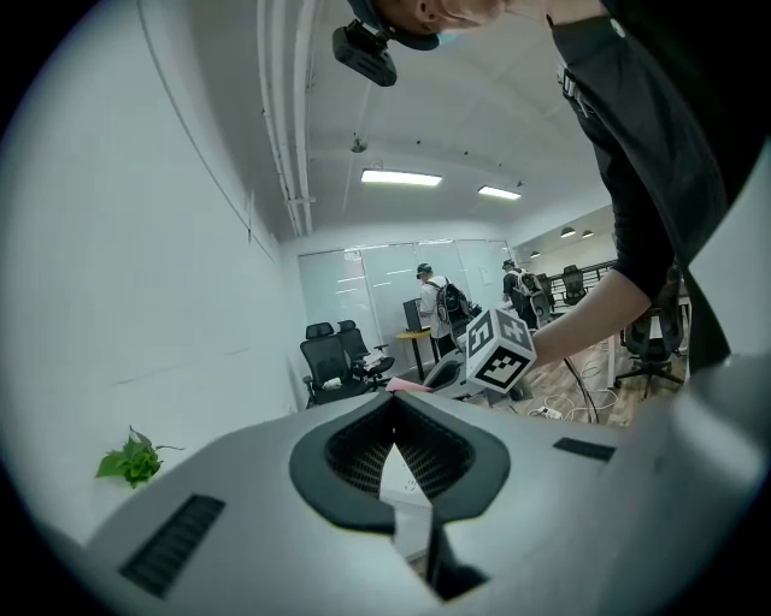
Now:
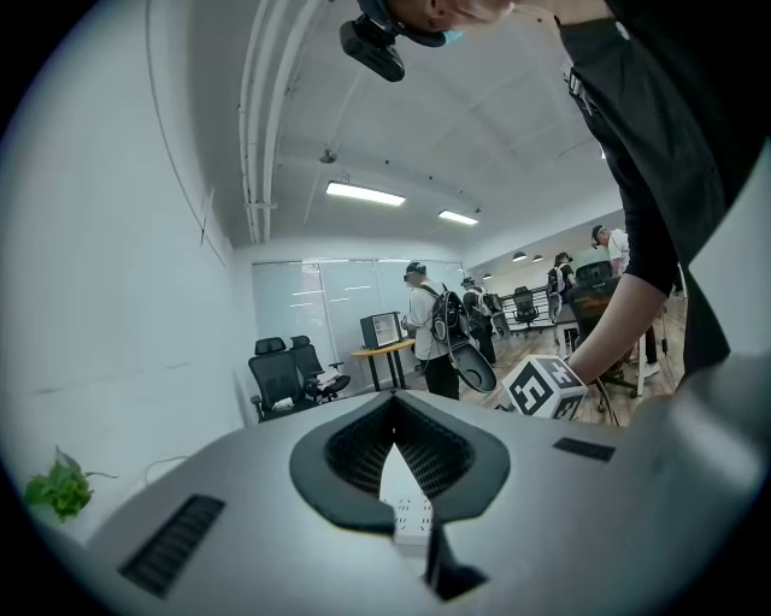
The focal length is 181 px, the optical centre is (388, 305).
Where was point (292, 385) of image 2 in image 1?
[340, 366]
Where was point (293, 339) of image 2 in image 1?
[340, 324]
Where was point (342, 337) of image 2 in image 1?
[387, 320]
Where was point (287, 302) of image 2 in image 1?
[332, 289]
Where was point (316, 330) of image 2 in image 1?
[361, 314]
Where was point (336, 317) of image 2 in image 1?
[380, 301]
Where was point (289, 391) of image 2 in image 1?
[338, 372]
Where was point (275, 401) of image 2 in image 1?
[325, 380]
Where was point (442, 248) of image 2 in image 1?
[485, 226]
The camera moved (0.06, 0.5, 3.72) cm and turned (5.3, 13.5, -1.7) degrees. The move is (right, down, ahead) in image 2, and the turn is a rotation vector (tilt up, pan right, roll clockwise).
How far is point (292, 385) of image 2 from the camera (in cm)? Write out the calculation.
Match in image 1: (340, 366)
Lens distortion: too large to triangulate
Depth by eye: about 177.3 cm
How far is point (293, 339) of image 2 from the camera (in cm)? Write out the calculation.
Match in image 1: (340, 324)
Lens distortion: small
Corrected for the turn = (340, 324) rotated by (-5.3, -13.5, 1.7) degrees = (288, 342)
Disparity in x = 288 - 293 = -5 px, too small to triangulate
Depth by eye: about 229.6 cm
